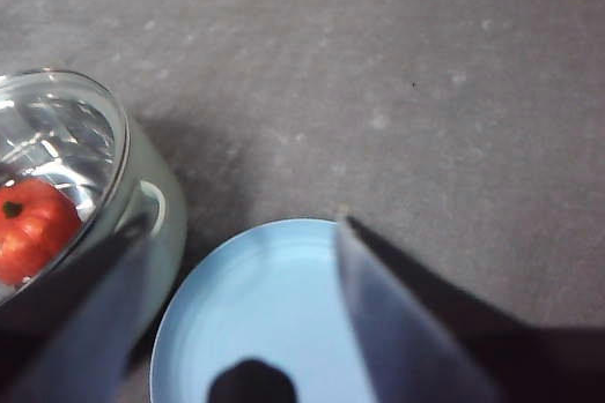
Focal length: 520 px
What is the two-direction offset between the gripper axis and the plate seen at (259, 311)?
=> Go 0.5 in to the right and 8.1 in down.
remaining gripper advance to the plate seen at (259, 311)?
=> Around 8.1 in forward.
